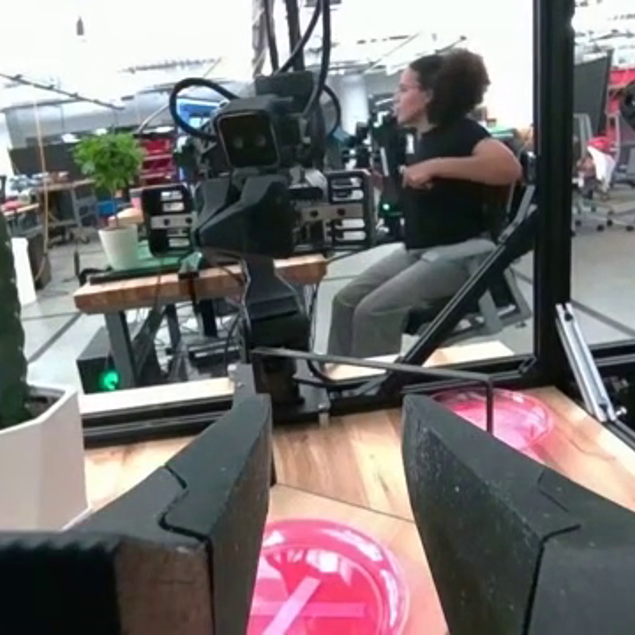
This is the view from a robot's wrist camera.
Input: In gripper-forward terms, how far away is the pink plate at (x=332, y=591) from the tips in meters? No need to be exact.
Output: 0.21 m.
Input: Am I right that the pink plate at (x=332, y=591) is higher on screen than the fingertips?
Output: No.
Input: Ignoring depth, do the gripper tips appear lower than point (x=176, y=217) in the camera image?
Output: Yes.
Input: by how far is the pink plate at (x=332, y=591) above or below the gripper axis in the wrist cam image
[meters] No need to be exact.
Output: 0.26 m down.
